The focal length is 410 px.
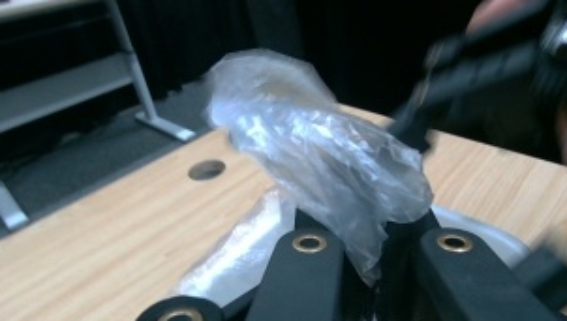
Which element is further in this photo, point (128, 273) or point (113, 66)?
point (113, 66)

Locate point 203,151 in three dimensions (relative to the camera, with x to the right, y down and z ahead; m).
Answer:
(-0.113, -0.013, 0.605)

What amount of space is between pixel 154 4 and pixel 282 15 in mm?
1029

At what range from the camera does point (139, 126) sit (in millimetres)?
2324

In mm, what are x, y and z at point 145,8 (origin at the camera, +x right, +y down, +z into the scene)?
(-737, -820, 2310)

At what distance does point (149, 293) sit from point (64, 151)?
2052mm

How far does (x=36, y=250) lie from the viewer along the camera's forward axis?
46.5 cm

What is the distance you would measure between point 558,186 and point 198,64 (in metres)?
2.484

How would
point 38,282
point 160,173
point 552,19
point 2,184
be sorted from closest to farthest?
point 552,19, point 38,282, point 160,173, point 2,184

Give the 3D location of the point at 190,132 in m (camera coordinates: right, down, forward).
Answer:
(-0.463, -0.140, 2.127)

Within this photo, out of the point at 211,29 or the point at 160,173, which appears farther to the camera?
the point at 211,29

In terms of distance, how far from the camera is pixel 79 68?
206.9 cm

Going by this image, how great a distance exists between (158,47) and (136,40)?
14.2 centimetres

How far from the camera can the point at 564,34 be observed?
0.131 meters

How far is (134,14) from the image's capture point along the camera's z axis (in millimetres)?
2273

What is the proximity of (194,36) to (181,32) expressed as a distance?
9.9 centimetres

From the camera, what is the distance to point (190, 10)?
99.13 inches

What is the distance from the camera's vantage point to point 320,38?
1.581m

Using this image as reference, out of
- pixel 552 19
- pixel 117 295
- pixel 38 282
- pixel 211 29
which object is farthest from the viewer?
pixel 211 29

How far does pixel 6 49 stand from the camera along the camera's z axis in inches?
73.36

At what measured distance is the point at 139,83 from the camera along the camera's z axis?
2.206 meters

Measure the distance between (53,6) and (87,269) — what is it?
142.0cm
